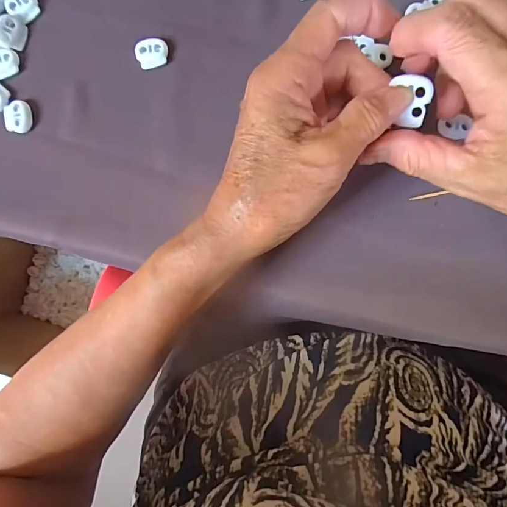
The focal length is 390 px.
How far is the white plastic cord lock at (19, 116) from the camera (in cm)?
27.6
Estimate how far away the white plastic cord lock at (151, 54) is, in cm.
26.7
